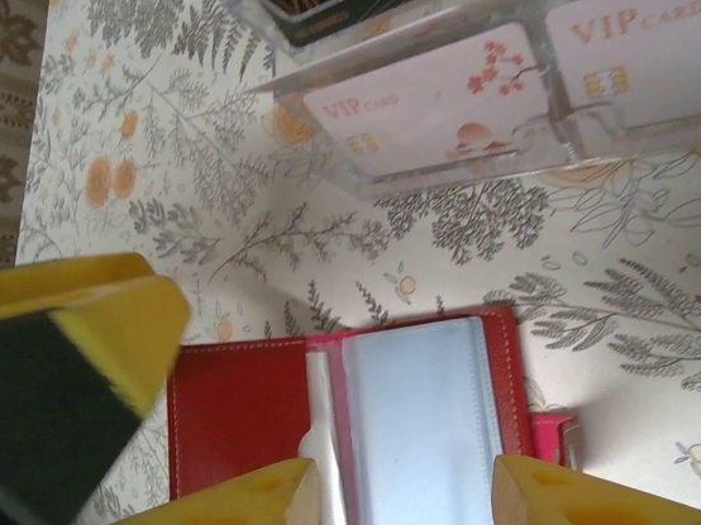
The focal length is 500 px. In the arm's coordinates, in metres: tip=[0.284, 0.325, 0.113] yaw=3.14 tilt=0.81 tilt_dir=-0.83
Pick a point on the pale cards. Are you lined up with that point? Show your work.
Pale cards: pixel (433, 103)
Spot straight below the gripper: (558, 419)
Error right in the picture: about -0.026 m
Error up in the picture: about 0.108 m
Picture right, in the arm's axes = (cos(yaw), sin(yaw)) = (cos(3.14), sin(3.14)) = (-1.000, 0.002)
Picture up, in the arm's axes = (-sin(yaw), cos(yaw)) = (-0.002, -1.000)
Move = error right * picture right + error up * picture up = -0.026 * (-1.000, 0.002) + 0.108 * (-0.002, -1.000) = (0.026, -0.108) m
Target = tip + move = (0.284, 0.325) + (0.026, -0.108) = (0.310, 0.217) m
Length of the move = sqrt(0.026^2 + (-0.108)^2) = 0.111 m
Lined up (within 0.02 m)? 0.111 >= 0.02, so no
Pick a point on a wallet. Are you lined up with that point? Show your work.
Wallet: pixel (244, 406)
Spot straight below the gripper: (558, 419)
Error right in the picture: about -0.119 m
Error up in the picture: about 0.002 m
Picture right, in the arm's axes = (cos(yaw), sin(yaw)) = (cos(3.14), sin(3.14)) = (-1.000, 0.002)
Picture up, in the arm's axes = (-sin(yaw), cos(yaw)) = (-0.002, -1.000)
Move = error right * picture right + error up * picture up = -0.119 * (-1.000, 0.002) + 0.002 * (-0.002, -1.000) = (0.119, -0.002) m
Target = tip + move = (0.284, 0.325) + (0.119, -0.002) = (0.403, 0.323) m
Length of the move = sqrt(0.119^2 + (-0.002)^2) = 0.119 m
Lined up (within 0.02 m)? 0.119 >= 0.02, so no
